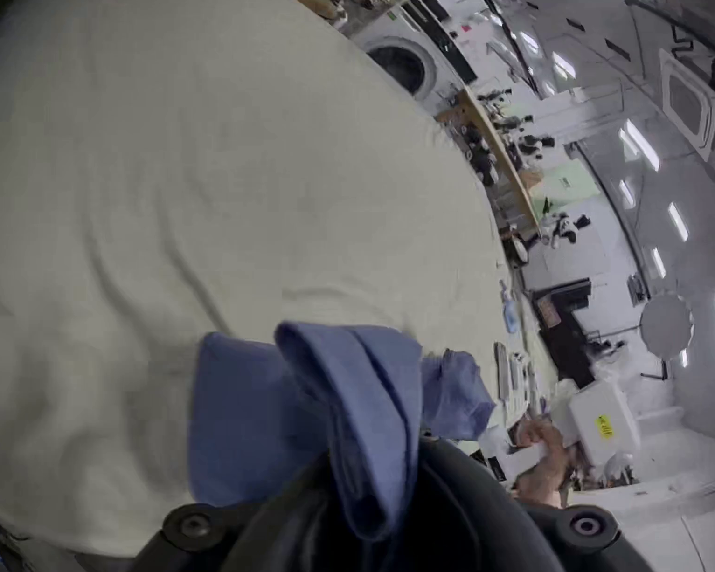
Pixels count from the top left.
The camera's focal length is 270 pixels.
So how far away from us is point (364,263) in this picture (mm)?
345
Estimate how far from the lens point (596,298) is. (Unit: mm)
4877
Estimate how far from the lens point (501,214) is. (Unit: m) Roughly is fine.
4.61
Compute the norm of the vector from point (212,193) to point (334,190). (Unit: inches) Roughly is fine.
7
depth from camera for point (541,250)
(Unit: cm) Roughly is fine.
413
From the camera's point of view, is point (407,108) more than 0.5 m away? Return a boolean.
True
